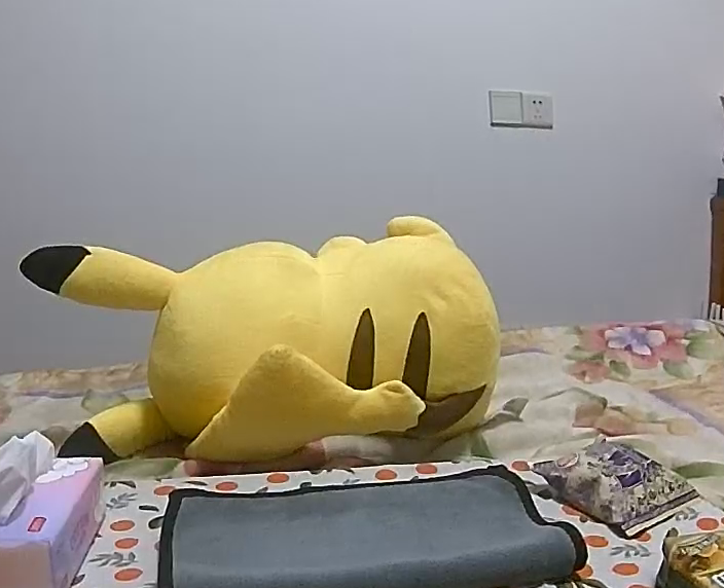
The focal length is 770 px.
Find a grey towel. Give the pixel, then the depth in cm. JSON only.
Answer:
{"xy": [355, 542], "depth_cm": 55.4}

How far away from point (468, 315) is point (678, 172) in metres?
1.496

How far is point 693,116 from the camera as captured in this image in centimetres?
202.1

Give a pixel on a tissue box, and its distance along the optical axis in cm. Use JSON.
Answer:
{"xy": [21, 531], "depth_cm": 46.1}

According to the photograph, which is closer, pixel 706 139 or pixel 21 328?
pixel 21 328

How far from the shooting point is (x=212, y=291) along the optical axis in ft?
2.622

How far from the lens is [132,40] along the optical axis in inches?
68.78

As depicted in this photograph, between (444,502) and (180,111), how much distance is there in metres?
1.416

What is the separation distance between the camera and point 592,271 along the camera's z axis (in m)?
2.043

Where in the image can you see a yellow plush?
[319,341]

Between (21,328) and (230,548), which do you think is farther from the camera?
(21,328)

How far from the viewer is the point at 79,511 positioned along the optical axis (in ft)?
1.723

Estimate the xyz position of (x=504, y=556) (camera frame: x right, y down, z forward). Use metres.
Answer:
(0.104, 0.181, 0.512)

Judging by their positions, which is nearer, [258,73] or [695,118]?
[258,73]

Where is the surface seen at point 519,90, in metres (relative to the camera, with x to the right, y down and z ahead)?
(0.417, -0.540, 1.935)

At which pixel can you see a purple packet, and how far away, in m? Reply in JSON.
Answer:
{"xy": [622, 483], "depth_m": 0.628}

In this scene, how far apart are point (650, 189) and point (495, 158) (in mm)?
469

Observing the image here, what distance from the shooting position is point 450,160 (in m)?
1.932

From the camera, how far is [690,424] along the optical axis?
90.6cm

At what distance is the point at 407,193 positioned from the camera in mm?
1926

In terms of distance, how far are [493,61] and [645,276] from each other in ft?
2.356
